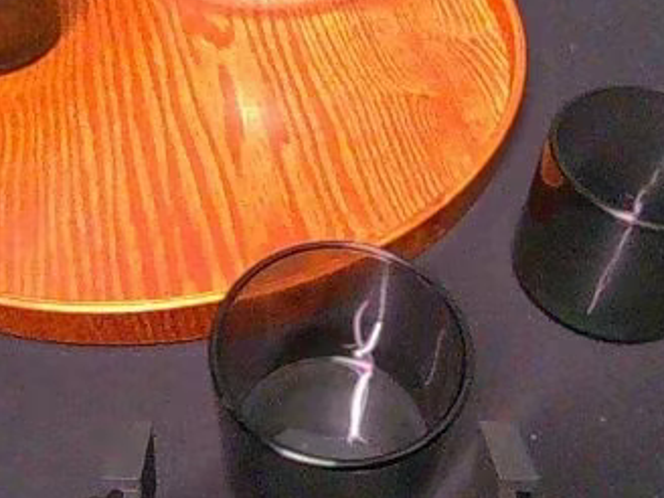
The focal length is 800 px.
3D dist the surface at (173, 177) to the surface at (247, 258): 5cm
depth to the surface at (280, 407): 25cm
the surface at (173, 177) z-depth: 31cm
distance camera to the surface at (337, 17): 38cm
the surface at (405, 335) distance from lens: 24cm
